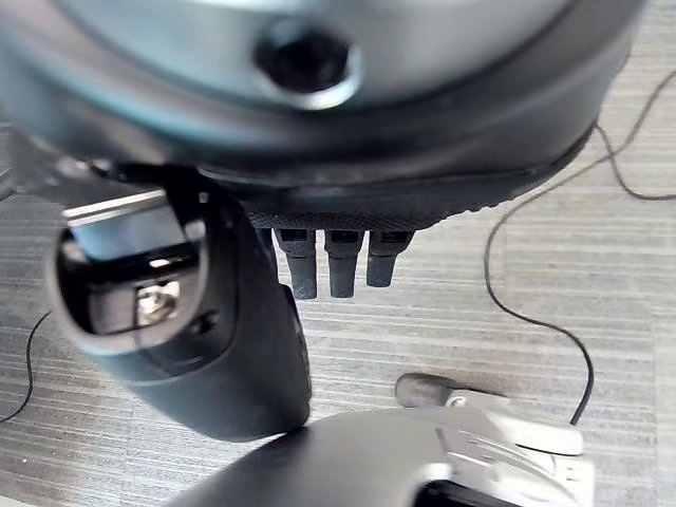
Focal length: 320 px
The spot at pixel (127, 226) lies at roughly 5 cm from the camera.
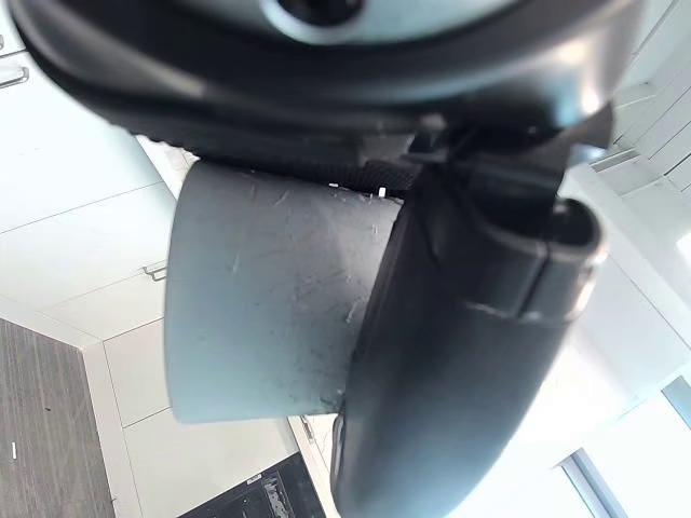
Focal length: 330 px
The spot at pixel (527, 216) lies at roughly 5 cm from the camera.
